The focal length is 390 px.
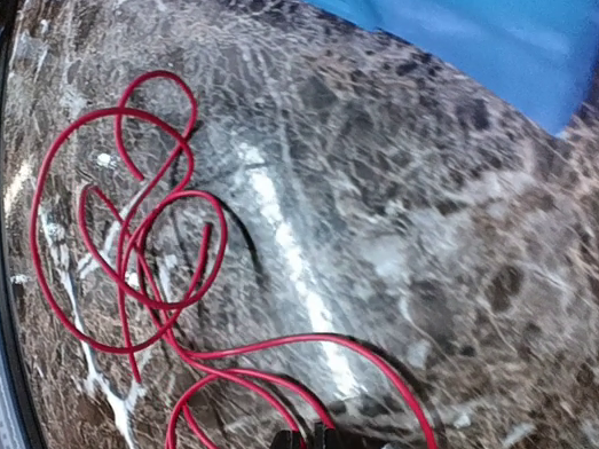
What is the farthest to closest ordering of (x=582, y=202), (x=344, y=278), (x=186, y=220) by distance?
1. (x=186, y=220)
2. (x=344, y=278)
3. (x=582, y=202)

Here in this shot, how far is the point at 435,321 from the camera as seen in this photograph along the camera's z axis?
0.271ft

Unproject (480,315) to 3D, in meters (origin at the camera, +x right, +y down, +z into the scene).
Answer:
(0.039, 0.019, 0.078)

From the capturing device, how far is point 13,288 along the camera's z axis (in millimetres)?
220

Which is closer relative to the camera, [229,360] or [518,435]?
[518,435]

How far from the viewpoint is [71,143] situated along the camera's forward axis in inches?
7.17

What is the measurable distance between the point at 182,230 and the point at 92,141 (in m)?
0.085

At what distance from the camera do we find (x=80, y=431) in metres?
0.162

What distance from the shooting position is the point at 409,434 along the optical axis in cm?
8.2

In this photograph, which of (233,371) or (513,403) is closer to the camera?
(513,403)

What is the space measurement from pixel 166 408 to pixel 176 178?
3.26 inches

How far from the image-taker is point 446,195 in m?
0.084

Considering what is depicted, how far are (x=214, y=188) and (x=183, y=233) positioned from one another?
1.9 cm

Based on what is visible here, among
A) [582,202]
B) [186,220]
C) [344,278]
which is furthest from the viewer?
[186,220]

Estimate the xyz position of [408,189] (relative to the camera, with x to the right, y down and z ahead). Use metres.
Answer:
(0.025, -0.008, 0.089)

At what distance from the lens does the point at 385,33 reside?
0.313 ft

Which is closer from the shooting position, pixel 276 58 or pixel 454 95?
pixel 454 95

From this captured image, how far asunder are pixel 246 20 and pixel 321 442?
0.426 feet

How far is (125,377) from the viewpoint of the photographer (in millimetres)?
140

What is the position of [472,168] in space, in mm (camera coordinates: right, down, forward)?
(39, -13, 82)

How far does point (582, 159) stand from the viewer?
0.225ft

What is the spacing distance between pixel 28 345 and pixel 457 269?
0.819 feet

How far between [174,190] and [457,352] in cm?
10.0
